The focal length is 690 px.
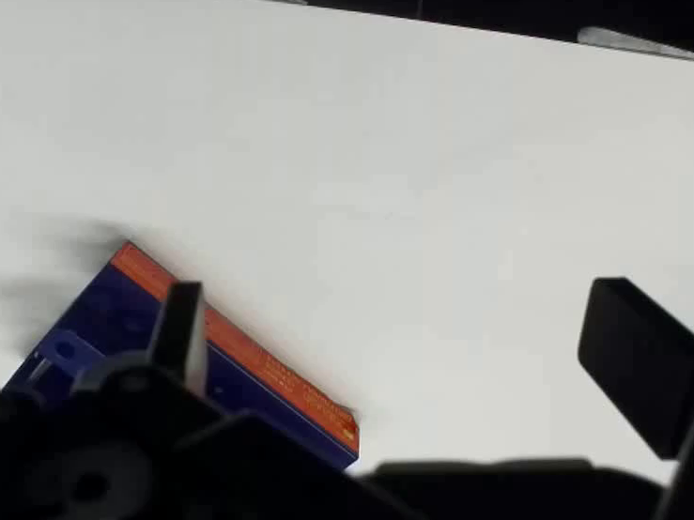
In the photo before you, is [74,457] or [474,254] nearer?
[74,457]

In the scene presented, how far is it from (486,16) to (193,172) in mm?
170

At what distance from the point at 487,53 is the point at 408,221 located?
0.314 ft

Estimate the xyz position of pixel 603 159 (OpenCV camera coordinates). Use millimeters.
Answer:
(132, -52, 373)

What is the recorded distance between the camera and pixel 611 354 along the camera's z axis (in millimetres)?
155

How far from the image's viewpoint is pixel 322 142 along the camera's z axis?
0.375 meters

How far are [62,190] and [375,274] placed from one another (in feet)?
0.613

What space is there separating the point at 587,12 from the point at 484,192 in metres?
0.099

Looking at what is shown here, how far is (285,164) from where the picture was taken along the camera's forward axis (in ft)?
1.241

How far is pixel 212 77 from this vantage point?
36.0cm

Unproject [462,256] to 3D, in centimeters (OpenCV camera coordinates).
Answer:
(6.5, -0.2, 40.0)

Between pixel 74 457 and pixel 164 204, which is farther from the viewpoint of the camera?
pixel 164 204

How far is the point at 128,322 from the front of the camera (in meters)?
0.380

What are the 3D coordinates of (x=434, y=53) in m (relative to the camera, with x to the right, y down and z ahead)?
(0.043, -0.103, 0.355)

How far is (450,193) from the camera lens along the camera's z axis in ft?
1.261

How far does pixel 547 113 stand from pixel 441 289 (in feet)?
0.367

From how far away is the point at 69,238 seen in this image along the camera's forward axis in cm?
39.8

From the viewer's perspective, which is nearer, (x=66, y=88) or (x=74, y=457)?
(x=74, y=457)

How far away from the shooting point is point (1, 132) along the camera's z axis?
375 millimetres

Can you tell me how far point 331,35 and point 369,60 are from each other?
23 millimetres

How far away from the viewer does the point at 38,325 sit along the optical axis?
0.424 m
